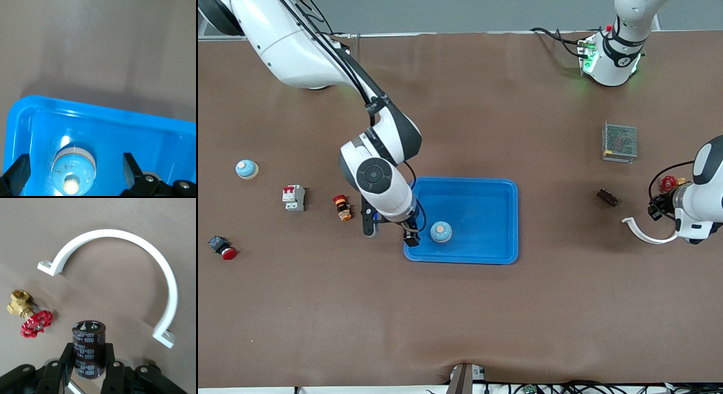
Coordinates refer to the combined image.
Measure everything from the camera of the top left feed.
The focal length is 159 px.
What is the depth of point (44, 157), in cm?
23.6
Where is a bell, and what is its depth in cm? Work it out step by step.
Position in the image: (73, 173)
Opposite edges: (51, 170), (96, 170)
Size in pixels = 96 − 51 = 45 px
True size ≈ 6.1 cm
Distance from the camera = focal length × true size ÷ size in pixels = 159 × 6.1 ÷ 45 = 21.6 cm
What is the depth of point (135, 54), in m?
0.211
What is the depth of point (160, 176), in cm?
24.1
